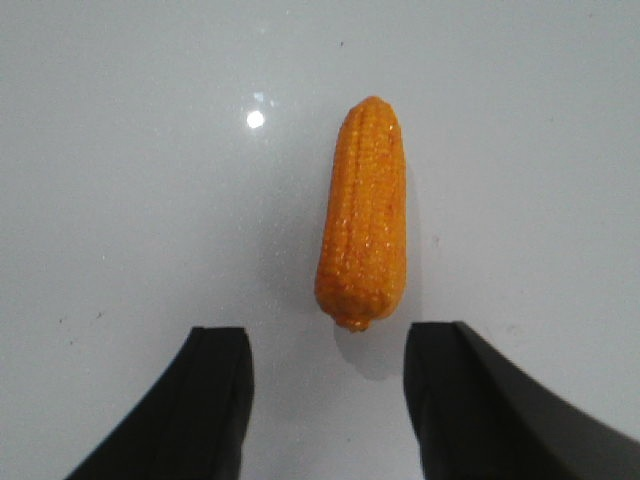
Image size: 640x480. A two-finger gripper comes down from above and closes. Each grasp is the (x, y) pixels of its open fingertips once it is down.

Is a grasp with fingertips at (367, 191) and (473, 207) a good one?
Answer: No

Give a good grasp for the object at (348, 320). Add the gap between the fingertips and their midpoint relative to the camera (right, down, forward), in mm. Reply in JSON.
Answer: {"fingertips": [[310, 204], [423, 217]], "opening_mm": 64, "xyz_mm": [28, -10, 278]}

